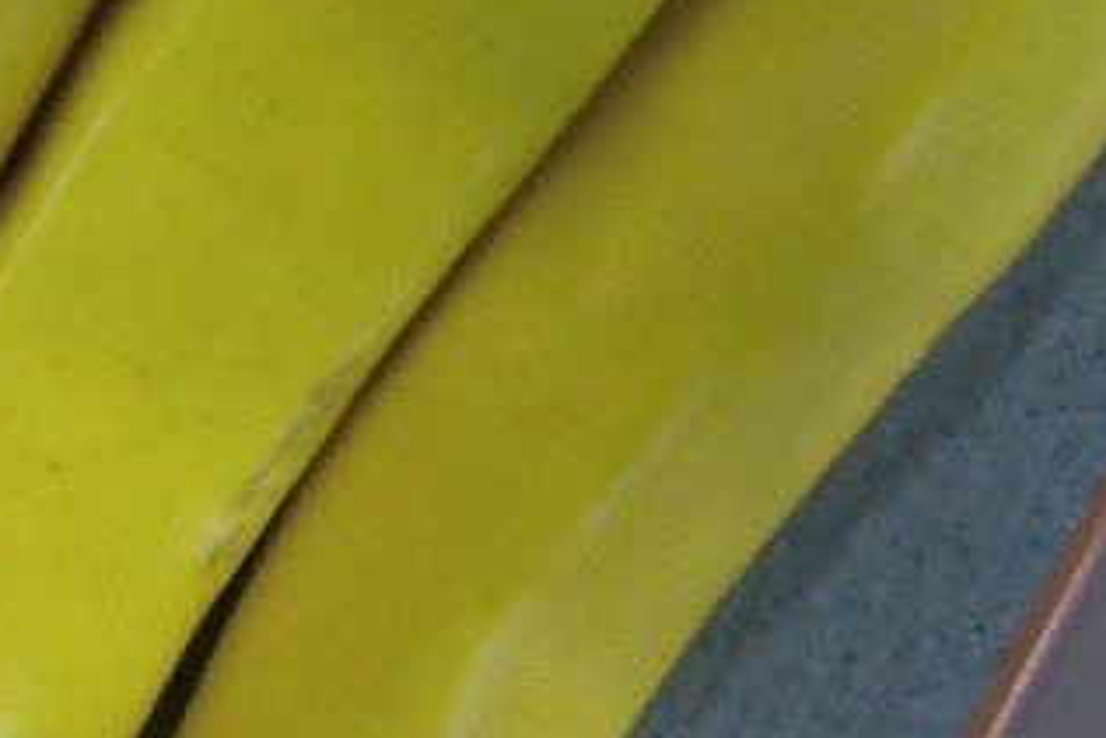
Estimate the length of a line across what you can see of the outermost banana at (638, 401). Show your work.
True size ≈ 3.6 cm
Edge pixels: (449, 285), (795, 497)
Size in the image = sqrt((795 - 449)^2 + (497 - 285)^2) = 406 px
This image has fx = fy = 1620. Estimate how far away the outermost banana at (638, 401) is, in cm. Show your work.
Distance = focal length * true size / size in the image = 1620 * 3.6 / 406 = 14.4 cm
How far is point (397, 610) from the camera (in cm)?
13.9
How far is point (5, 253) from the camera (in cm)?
13.0
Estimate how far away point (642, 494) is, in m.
0.138
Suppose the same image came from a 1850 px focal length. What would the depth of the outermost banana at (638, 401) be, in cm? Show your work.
Distance = focal length * true size / size in the image = 1850 * 3.6 / 406 = 16.4 cm
